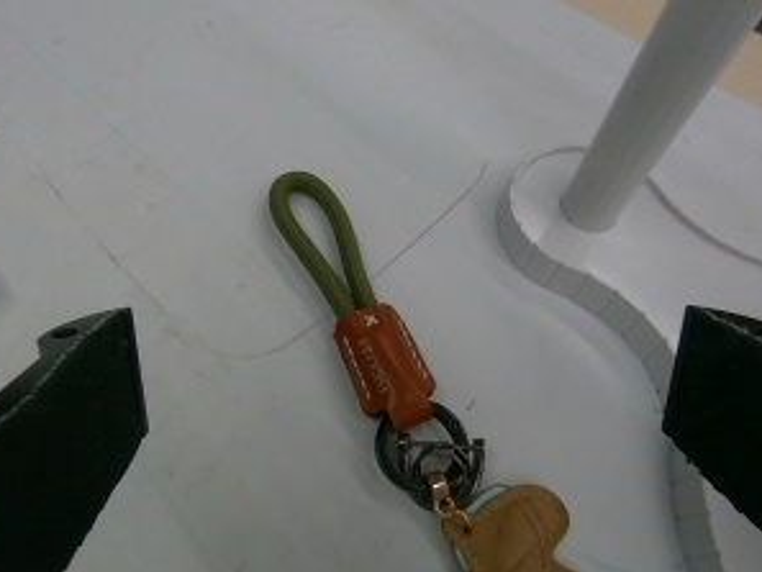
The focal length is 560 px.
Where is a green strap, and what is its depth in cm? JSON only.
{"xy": [301, 183], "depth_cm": 21.2}
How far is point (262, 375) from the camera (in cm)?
18.1
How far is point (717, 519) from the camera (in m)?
0.148
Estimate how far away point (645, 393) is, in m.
0.179
